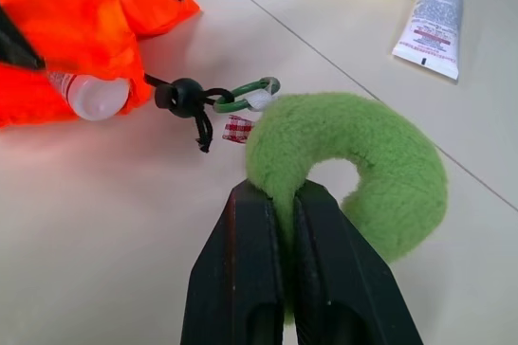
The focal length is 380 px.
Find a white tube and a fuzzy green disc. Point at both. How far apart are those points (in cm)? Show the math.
White tube: pixel (97, 96), depth ≈ 19.5 cm
Fuzzy green disc: pixel (368, 161), depth ≈ 9.2 cm
Gap across the image ≈ 11.1 cm
Depth gap = 19.5 − 9.2 = 10.3 cm
Total distance = √(gap across the image² + depth gap²) = √(11.1² + 10.3²) = 15.1 cm
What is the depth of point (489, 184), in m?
0.261
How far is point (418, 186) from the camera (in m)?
0.090
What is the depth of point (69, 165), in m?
0.206
